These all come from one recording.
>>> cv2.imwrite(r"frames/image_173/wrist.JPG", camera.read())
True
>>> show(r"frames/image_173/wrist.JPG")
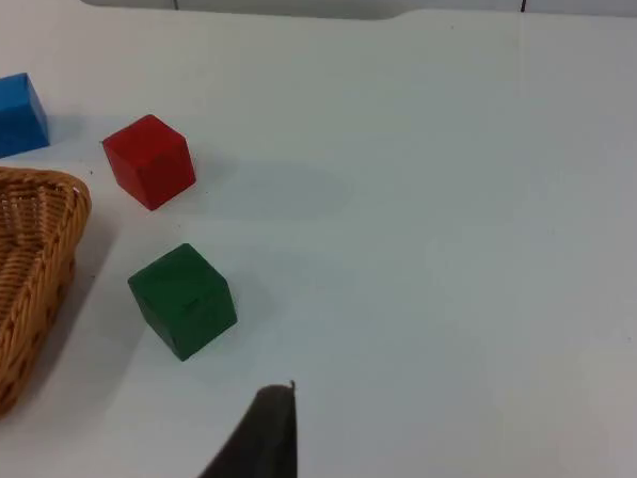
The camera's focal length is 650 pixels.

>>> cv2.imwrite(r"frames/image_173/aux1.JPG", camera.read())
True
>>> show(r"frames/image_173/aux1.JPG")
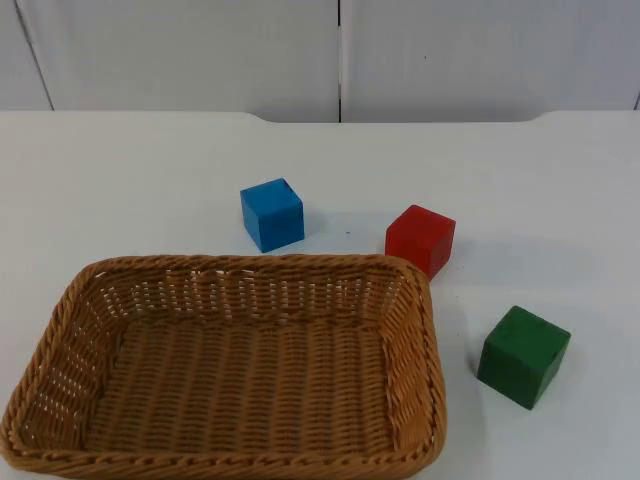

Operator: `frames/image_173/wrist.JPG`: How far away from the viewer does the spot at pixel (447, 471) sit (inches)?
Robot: The depth is 15.2 inches.
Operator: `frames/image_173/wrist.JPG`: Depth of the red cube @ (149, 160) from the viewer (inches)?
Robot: About 20.2 inches.
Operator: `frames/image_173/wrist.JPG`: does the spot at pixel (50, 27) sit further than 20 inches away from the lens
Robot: Yes.
